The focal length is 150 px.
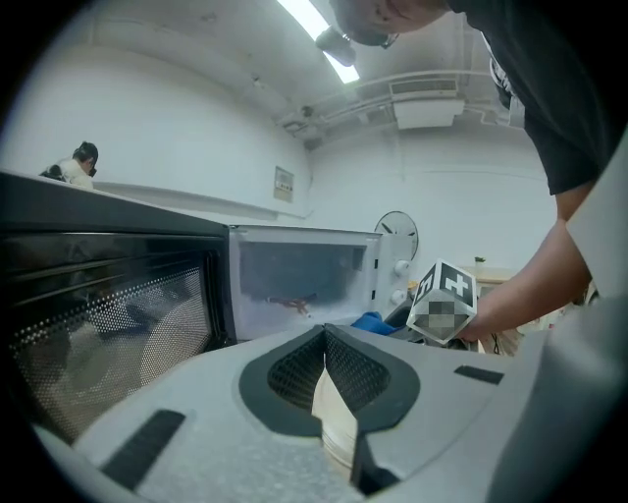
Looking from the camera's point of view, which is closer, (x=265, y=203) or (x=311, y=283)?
(x=311, y=283)

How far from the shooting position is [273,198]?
7.366 ft

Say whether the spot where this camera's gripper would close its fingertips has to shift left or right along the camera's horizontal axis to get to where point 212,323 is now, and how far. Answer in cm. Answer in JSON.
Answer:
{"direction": "left", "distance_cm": 18.0}

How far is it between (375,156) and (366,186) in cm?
56.2

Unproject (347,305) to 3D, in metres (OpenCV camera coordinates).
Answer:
(0.083, 0.152, 0.411)

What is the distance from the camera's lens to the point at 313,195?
9.417 feet

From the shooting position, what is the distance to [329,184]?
2684 millimetres

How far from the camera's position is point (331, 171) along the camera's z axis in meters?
2.646

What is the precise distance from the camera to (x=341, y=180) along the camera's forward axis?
2.546 m

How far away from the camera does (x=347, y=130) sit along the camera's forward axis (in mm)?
2327

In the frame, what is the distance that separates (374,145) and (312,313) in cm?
289.7

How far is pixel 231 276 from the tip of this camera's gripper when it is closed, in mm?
216

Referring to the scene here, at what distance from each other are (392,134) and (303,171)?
179.1 centimetres

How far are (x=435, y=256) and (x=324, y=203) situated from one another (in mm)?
2088

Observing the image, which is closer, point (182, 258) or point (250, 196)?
point (182, 258)

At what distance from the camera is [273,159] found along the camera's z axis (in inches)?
83.08

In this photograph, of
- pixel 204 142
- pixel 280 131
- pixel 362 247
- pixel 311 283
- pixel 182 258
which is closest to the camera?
pixel 182 258

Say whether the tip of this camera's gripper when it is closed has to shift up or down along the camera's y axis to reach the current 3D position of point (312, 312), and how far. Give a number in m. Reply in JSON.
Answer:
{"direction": "down", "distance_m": 0.107}

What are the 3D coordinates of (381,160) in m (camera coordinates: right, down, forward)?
(1.044, -1.549, 2.165)

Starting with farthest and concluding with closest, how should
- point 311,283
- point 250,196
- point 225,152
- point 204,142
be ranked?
1. point 250,196
2. point 225,152
3. point 204,142
4. point 311,283

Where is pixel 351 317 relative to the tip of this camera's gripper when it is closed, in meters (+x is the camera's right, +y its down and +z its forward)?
(0.074, 0.111, 0.240)

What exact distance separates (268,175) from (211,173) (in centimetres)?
88.4

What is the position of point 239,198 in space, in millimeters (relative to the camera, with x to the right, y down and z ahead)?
(-1052, -712, 1774)

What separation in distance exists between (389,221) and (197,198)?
92.78 inches

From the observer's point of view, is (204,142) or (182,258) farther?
(204,142)

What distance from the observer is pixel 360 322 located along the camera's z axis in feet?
0.983

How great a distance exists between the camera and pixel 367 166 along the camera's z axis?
229.2 cm
